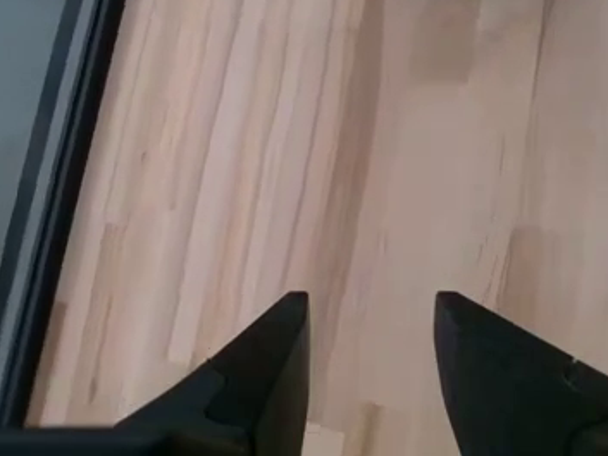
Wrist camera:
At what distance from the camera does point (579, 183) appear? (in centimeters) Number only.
36.5

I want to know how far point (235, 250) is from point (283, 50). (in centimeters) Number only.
17.2

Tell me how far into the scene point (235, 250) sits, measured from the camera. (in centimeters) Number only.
45.2

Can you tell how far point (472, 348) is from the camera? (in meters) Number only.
0.085

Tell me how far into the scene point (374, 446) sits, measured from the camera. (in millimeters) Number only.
386

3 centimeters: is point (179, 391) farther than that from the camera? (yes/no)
yes

